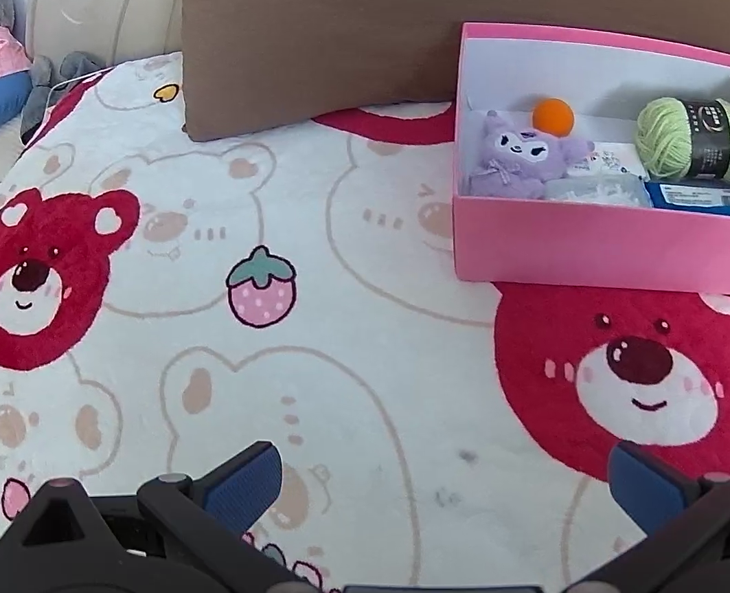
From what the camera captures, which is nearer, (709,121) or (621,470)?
(621,470)

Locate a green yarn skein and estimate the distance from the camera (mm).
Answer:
[696,141], 359 mm

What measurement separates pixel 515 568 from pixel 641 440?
12.7cm

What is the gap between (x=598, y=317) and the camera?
36.3cm

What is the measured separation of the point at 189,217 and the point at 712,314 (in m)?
0.474

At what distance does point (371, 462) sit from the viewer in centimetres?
33.6

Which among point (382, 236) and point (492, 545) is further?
point (382, 236)

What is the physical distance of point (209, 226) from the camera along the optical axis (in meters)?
0.461

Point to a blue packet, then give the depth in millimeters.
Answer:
[703,197], 370 millimeters

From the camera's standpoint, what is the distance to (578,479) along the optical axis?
30.5 centimetres

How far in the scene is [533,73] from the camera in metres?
0.426

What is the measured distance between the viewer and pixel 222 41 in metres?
0.449

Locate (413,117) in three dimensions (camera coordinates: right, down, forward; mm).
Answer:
(44, -179, 491)

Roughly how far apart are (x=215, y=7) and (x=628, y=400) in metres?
0.506

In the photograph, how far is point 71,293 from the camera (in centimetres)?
44.1

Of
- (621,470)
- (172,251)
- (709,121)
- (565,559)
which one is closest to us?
(621,470)

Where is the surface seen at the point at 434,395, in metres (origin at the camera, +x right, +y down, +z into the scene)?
(0.048, 0.070, 0.355)

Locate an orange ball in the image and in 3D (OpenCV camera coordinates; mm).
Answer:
(552, 115), at (166, -169, 427)

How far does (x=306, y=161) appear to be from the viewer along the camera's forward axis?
48.5cm

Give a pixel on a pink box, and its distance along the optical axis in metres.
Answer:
[614,247], 0.325 metres

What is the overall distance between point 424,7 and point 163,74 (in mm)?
377

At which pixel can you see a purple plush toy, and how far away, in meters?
(514, 154), 0.404 meters
